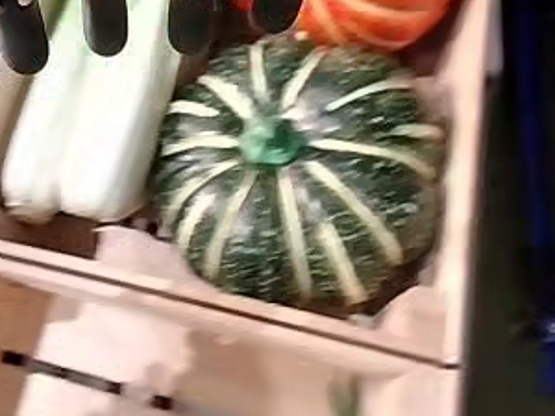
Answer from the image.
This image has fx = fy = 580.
Query: Estimate how far the surface at (459, 208) lies from the surface at (97, 313) in the physical scene. [cm] Just the number.
Result: 29.9
Query: How far back from the lens is the surface at (546, 309)? [cm] Just the number.
Result: 44.7
Query: Work out how far the surface at (459, 208) is from the camera's viewpoint. [cm] Just the number.
Result: 41.2
Query: I'd like the distance from the camera to the surface at (130, 104). [cm] Just the number.
Result: 43.0
Query: what is distance between the surface at (546, 309) and the surface at (461, 217)
[cm] Just the number.
Result: 9.6
Query: which one is more distant the surface at (45, 335) or the surface at (193, 195)
Result: surface at (45, 335)
Query: I need to know: is the surface at (97, 313) over 100 centimeters from the camera?
Result: No.
Query: Can you estimate how far the surface at (130, 104) is from the surface at (193, 195)? [cm] Just the number.
Result: 8.5
